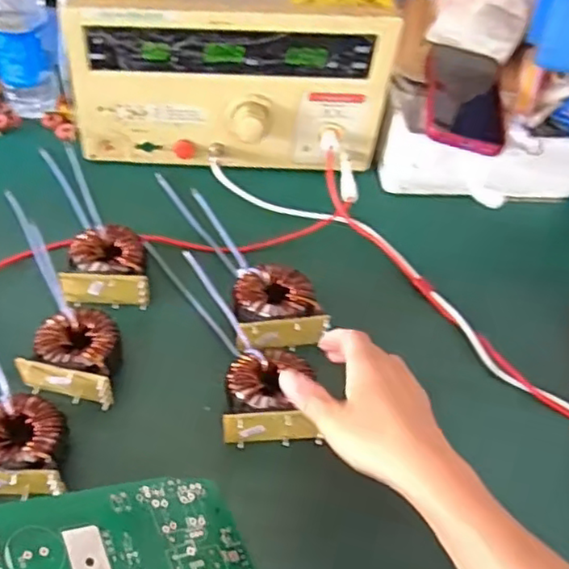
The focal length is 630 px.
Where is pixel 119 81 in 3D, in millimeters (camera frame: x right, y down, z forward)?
(-168, -198, 649)

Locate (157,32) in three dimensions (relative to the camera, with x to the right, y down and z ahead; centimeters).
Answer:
(-12.2, -23.0, 61.8)

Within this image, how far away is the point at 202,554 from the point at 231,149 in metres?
0.442

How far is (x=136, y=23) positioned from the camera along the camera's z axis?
0.608m

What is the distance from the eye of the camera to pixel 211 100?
0.666 metres

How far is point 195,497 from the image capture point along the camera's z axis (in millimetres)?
426

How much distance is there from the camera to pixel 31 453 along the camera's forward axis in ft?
1.372

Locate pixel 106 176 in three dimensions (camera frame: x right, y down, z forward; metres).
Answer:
(-0.208, -0.122, 0.732)

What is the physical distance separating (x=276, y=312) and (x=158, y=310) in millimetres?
113

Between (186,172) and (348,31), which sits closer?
(348,31)

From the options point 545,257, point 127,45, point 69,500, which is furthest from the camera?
point 545,257

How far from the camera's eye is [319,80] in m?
0.659

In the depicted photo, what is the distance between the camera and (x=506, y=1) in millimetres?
726

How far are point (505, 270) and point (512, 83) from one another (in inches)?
7.56

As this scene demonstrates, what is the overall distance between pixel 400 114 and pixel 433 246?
141 mm

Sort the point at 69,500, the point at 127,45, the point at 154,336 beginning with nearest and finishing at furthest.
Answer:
1. the point at 69,500
2. the point at 154,336
3. the point at 127,45

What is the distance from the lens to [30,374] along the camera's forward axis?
1.573ft

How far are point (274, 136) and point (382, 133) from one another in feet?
0.371

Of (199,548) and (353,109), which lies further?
(353,109)

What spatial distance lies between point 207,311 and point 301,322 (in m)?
0.099

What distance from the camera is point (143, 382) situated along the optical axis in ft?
1.742

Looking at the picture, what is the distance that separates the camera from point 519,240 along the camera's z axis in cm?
71.1

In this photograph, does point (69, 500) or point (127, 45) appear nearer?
point (69, 500)
